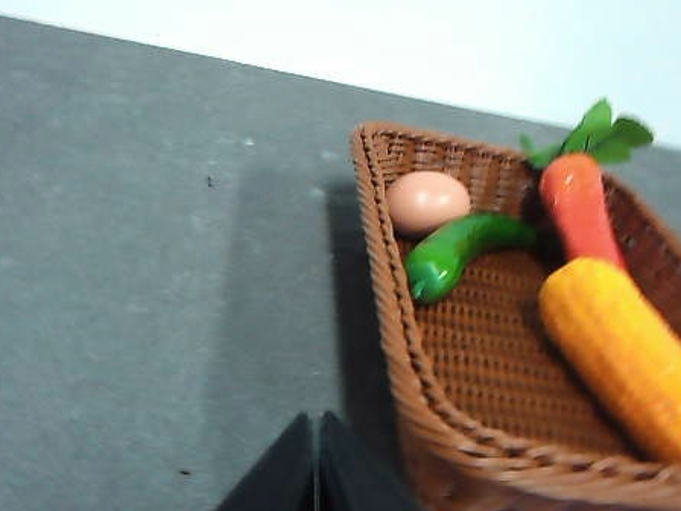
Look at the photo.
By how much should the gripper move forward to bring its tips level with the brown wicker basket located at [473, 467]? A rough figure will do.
8 cm

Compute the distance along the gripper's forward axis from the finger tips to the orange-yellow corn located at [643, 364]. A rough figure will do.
17 cm

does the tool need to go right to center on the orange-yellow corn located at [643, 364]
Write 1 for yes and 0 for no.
1

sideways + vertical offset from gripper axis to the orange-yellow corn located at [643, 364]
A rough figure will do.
Right: 15 cm, down: 8 cm

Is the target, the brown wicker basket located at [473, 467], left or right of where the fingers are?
Right

